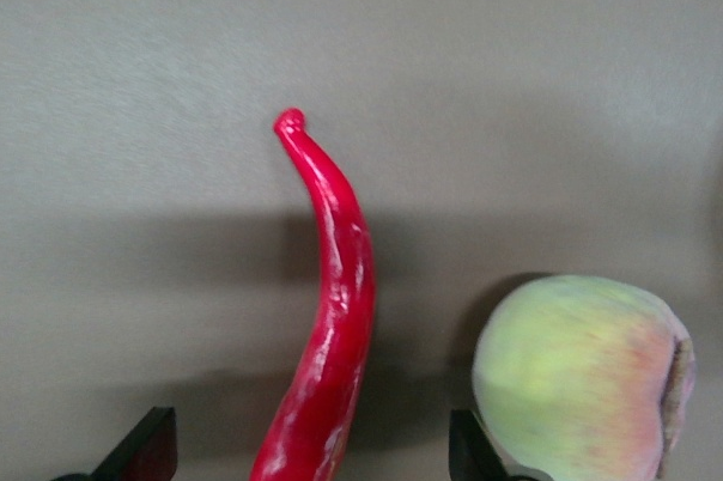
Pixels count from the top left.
| Hand cam up/down from the gripper axis for the chili at (301, 452) | Down. |
| hand-cam up/down offset from the gripper axis to the peach at (583, 366) | Up: 2cm. |
| hand lateral shift for the peach at (583, 366) | Right: 9cm. |
